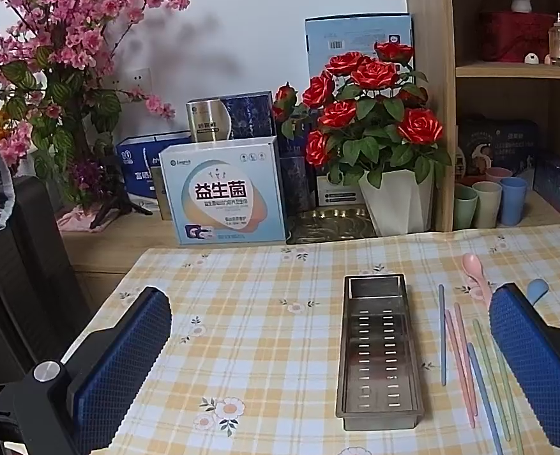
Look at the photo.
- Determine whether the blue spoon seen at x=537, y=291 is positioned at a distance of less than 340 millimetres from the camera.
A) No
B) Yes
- A
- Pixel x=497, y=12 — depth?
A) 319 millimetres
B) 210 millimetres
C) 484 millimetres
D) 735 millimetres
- D
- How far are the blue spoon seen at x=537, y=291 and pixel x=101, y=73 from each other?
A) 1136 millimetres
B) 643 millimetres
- A
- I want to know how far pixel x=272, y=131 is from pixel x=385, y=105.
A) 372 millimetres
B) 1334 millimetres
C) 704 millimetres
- A
